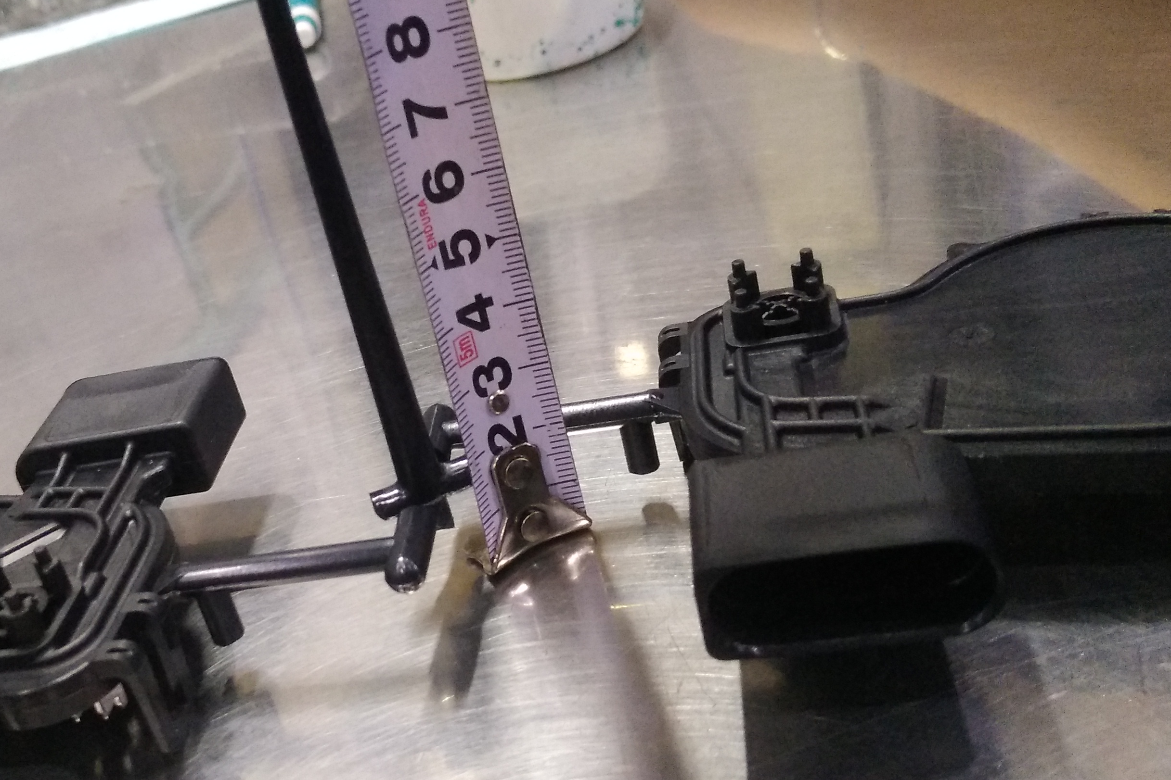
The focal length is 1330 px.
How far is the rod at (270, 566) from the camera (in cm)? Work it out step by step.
Edge pixels: (172, 582), (389, 554)
Real span ≈ 3.3 cm
Apparent span = √((389 - 172)² + (582 - 554)²) = 219 px
Distance from the camera = focal length × real span / apparent span = 1330 × 3.3 / 219 = 20.0 cm
